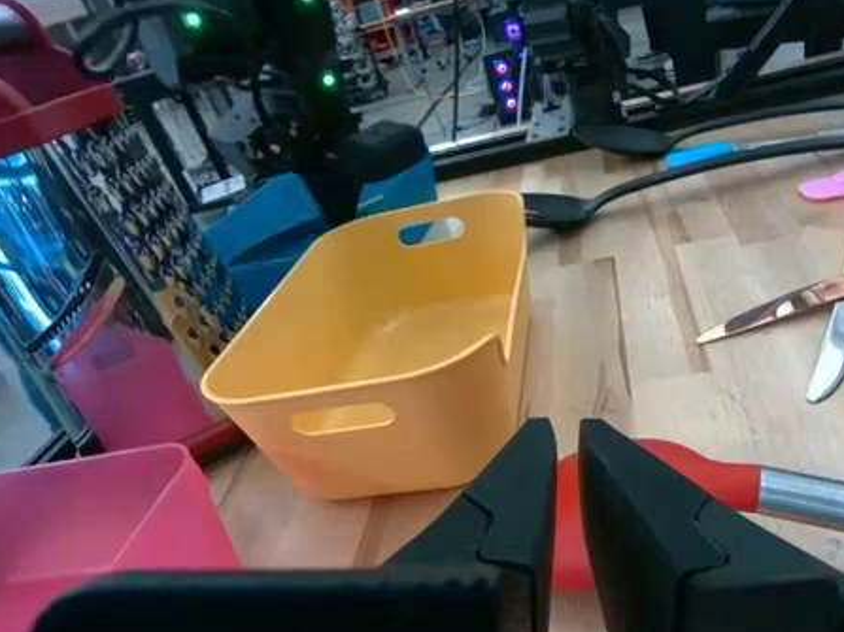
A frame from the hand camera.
<question>how far forward along the gripper's pointing direction is the yellow tray near [418, 385] relative to the finger tips
[1] 8.4 centimetres [2] 14.2 centimetres</question>
<answer>[2] 14.2 centimetres</answer>
<question>How far left or right should I steer the arm to line up with the yellow tray near [418, 385]?
[1] left 5.0 centimetres [2] right 5.0 centimetres</question>
<answer>[1] left 5.0 centimetres</answer>
